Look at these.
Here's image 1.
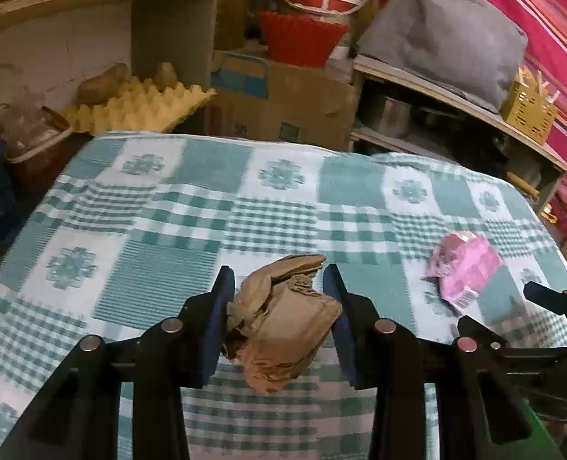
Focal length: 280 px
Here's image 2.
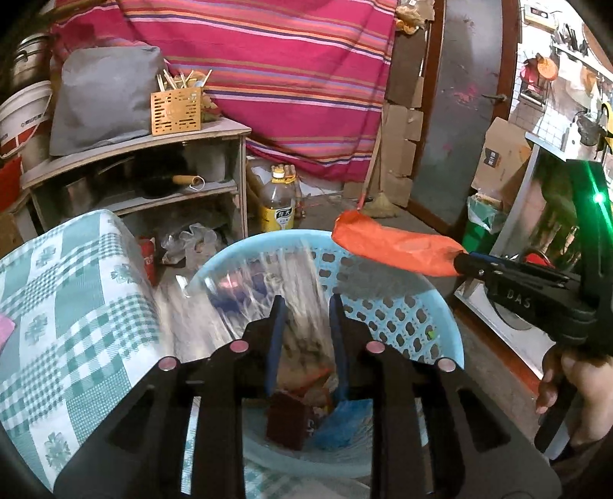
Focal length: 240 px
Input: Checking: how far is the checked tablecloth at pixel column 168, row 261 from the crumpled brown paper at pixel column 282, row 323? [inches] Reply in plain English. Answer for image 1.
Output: That's roughly 5.8 in.
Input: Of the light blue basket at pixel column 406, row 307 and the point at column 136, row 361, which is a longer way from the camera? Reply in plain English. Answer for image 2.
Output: The light blue basket at pixel column 406, row 307.
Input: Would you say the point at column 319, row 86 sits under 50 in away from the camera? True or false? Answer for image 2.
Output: True.
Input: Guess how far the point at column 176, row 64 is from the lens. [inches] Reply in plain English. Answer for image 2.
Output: 23.7 in or so.
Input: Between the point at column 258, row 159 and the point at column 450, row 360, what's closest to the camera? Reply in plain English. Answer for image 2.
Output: It's the point at column 450, row 360.
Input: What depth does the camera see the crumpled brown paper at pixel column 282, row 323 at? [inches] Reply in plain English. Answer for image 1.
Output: The depth is 3.4 in.
